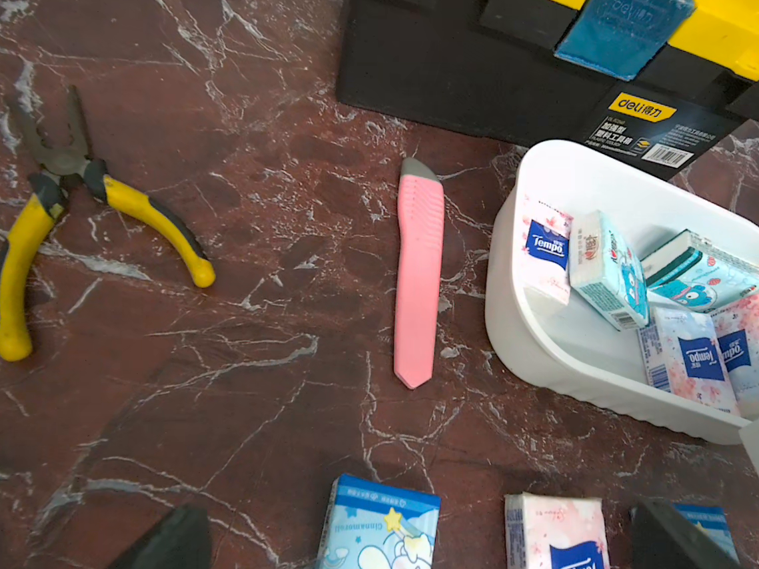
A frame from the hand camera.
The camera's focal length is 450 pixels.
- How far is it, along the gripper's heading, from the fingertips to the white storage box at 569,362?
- 13.0cm from the fingertips.
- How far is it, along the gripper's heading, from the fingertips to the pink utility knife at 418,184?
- 25.3cm more.
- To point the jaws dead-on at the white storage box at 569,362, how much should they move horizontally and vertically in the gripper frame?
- The gripper should go 8.0cm right and 6.2cm down.
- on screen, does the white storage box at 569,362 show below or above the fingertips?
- In the image, the white storage box at 569,362 is above the fingertips.
